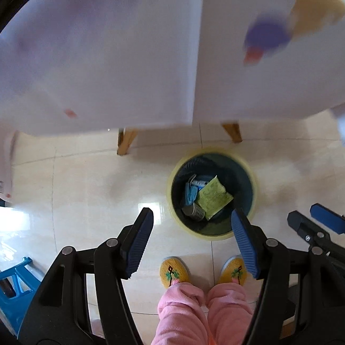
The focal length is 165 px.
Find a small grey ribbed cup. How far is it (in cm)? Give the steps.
Position in the image: (195, 211)
Endpoints: (185, 205), (203, 219)
Apparent span = √((203 - 185)² + (219 - 205)²) = 23 px
Real span ≈ 8.1 cm
Distance = focal length · real span / apparent span = 165 · 8.1 / 23 = 58.1 cm
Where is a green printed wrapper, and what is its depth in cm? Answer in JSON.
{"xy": [214, 197], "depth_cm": 59.8}
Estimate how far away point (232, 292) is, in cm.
43.7
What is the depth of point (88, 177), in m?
0.65
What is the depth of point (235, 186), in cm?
54.1
